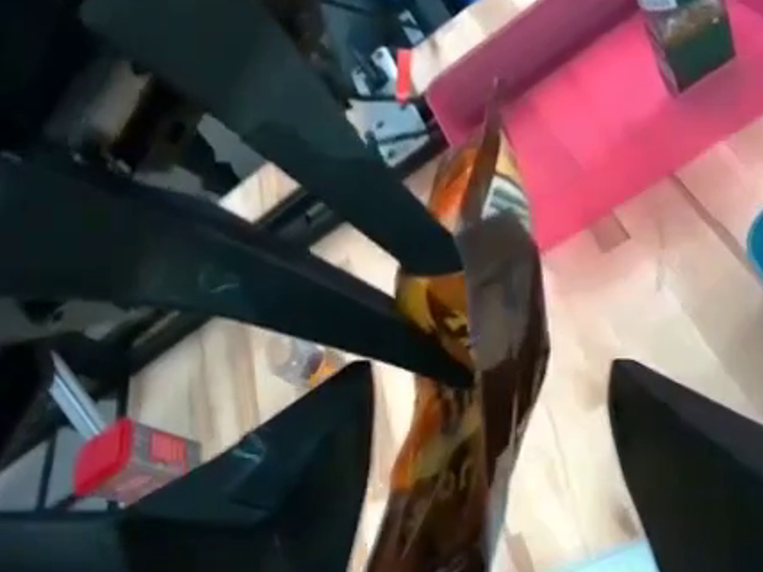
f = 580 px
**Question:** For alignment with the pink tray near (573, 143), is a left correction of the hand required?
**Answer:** no

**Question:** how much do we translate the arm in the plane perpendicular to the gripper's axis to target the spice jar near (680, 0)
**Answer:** right 12.8cm, up 9.9cm

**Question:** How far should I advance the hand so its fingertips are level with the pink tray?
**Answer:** 39.1cm

